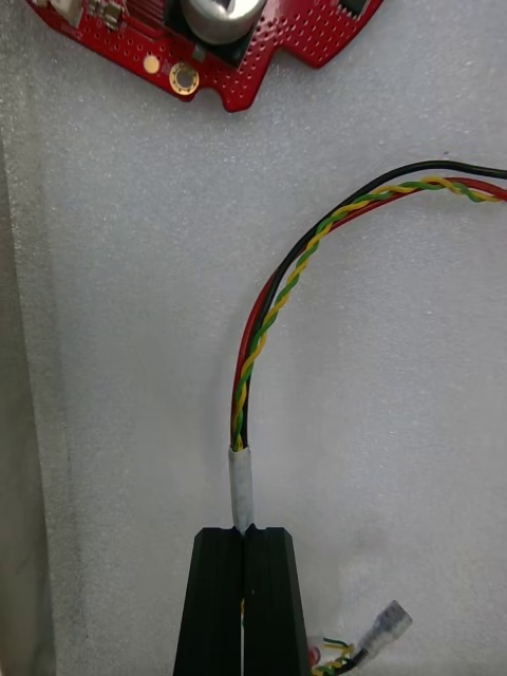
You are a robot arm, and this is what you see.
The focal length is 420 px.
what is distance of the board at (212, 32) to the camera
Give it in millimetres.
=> Roughly 75 mm.
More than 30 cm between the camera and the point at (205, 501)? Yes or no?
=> No.
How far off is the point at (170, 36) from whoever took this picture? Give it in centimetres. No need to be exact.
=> Roughly 8 cm.
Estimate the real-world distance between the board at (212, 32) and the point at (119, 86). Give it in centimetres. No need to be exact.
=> Roughly 3 cm.
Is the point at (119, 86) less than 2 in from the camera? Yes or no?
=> No.
